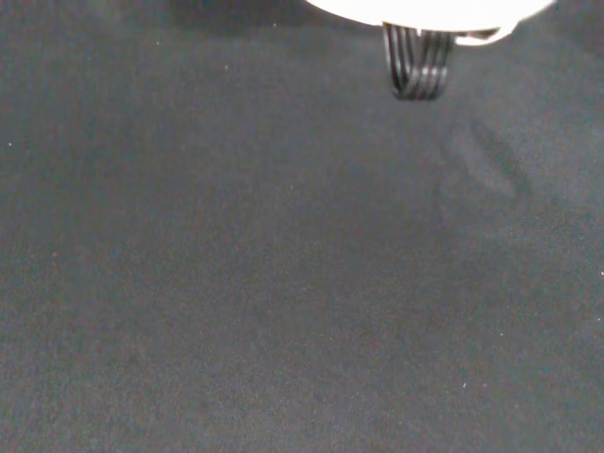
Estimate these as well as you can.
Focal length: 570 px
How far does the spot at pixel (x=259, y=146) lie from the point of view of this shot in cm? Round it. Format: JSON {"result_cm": 26}
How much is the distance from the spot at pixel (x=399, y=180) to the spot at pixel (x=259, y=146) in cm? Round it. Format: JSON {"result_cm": 6}
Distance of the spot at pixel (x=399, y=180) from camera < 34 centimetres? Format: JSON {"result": true}
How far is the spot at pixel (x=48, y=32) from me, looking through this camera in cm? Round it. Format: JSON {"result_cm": 26}
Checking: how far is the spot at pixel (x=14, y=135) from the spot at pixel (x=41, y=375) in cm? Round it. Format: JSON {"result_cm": 10}
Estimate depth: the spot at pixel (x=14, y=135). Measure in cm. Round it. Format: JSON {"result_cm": 26}
